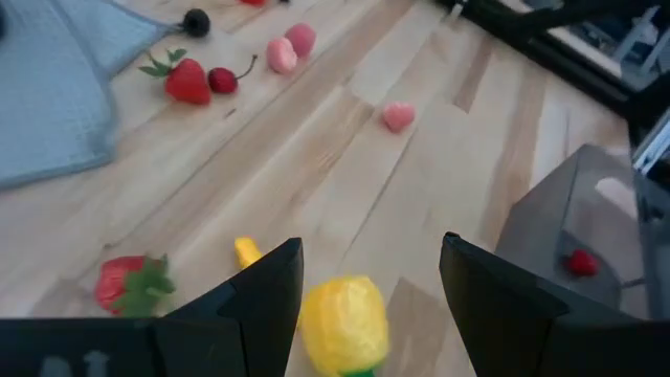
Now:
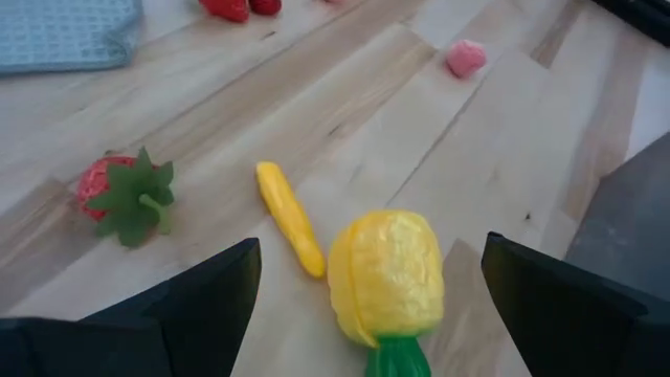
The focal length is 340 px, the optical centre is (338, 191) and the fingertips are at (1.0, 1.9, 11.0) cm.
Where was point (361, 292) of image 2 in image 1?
[328, 344]
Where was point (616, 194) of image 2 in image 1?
[523, 217]
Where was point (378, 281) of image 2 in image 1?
[339, 335]
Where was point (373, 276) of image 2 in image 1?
[335, 332]
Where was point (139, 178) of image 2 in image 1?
[146, 276]
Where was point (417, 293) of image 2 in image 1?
[367, 339]
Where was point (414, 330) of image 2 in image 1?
[368, 366]
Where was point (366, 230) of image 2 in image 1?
[328, 297]
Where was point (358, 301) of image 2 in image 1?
[326, 350]
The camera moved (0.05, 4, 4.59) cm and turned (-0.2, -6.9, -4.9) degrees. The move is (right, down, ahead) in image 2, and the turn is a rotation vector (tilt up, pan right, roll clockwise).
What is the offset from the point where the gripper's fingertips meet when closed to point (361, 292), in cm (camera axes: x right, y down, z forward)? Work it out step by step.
Match in image 1: (328, 344)
Lens distortion: small
Without the rotation = (328, 344) rotated by (0.2, 6.9, 4.9) degrees = (356, 343)
Shift in y = 343 - 292 = 51 px
Pixels from centre = 343 - 191 = 152 px
Depth = (focal length * move down - pixels from centre * move ahead) / shift = (340 * 4 - 152 * 4.59) / 51 = (1360 - 697.68) / 51 = 662.32 / 51 = 13.0 cm
Right of the camera = (x - centre x) * depth / focal length = (361 - 338) * 13.0 / 340 = 0.9 cm
Down from the camera = (y - centre y) * depth / focal length = (292 - 191) * 13.0 / 340 = 3.9 cm
Offset = (right, down, depth) - fingertips = (0.9, 3.9, 13.0) - (1.0, 1.9, 11.0) = (-0.1, 2.0, 2.0) cm
Would closing now pinch that exact spot? no
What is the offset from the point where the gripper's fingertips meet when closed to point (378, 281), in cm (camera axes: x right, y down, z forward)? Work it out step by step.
Match in image 1: (339, 335)
Lens distortion: small
Without the rotation = (339, 335) rotated by (0.2, 6.9, 4.9) degrees = (368, 336)
Shift in y = 336 - 281 = 55 px
Pixels from centre = 336 - 191 = 145 px
Depth = (focal length * move down - pixels from centre * move ahead) / shift = (340 * 4 - 145 * 4.59) / 55 = (1360 - 665.55) / 55 = 694.45 / 55 = 12.6 cm
Right of the camera = (x - centre x) * depth / focal length = (378 - 338) * 12.6 / 340 = 1.5 cm
Down from the camera = (y - centre y) * depth / focal length = (281 - 191) * 12.6 / 340 = 3.3 cm
Offset = (right, down, depth) - fingertips = (1.5, 3.3, 12.6) - (1.0, 1.9, 11.0) = (0.5, 1.4, 1.6) cm
Would closing now pinch that exact spot? no
